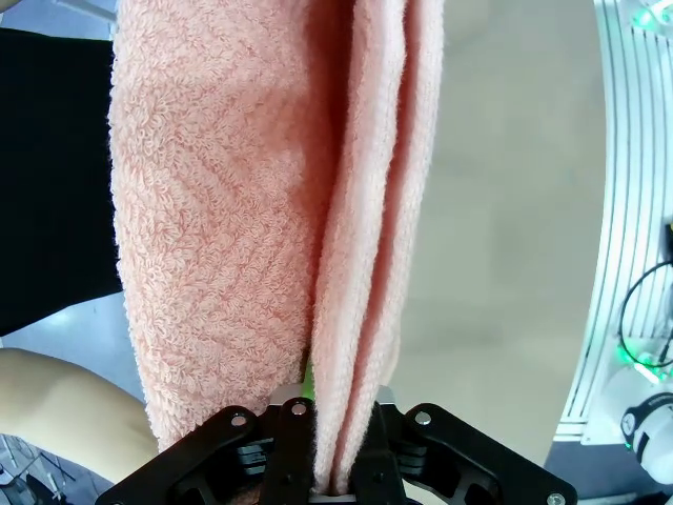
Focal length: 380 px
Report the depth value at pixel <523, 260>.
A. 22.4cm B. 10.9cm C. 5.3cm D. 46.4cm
D

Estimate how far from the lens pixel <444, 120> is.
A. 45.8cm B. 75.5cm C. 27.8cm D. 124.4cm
A

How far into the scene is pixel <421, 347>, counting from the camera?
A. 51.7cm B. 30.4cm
A

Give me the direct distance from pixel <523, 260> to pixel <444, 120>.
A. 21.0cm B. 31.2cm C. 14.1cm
A

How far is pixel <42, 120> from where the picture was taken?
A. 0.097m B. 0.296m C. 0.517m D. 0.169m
B

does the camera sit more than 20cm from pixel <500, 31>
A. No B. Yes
B

